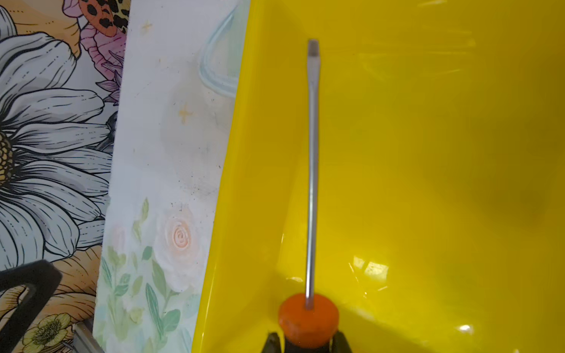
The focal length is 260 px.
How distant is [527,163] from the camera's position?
0.130 meters

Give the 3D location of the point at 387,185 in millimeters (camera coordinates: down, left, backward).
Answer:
(6, -74, -173)

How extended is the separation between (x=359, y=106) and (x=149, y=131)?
0.284m

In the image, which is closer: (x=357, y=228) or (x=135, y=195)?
(x=357, y=228)

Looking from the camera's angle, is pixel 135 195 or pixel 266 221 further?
pixel 135 195

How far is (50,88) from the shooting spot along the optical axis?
1.275 feet

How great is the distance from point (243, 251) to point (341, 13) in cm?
15.2

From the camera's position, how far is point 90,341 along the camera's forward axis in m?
0.441

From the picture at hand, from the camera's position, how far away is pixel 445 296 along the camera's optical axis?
0.149 meters

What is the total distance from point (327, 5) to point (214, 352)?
0.720 ft

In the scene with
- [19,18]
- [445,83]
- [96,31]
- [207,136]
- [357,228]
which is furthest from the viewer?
[96,31]

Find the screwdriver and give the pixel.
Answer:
(312, 164)

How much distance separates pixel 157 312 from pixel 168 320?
0.92 inches

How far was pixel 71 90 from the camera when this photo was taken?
1.338 ft

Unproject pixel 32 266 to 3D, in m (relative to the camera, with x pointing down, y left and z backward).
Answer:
(0.051, 0.149, -0.165)

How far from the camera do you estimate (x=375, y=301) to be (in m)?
0.175

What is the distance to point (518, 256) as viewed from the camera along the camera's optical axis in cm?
12.9

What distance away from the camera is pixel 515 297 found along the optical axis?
5.06 inches
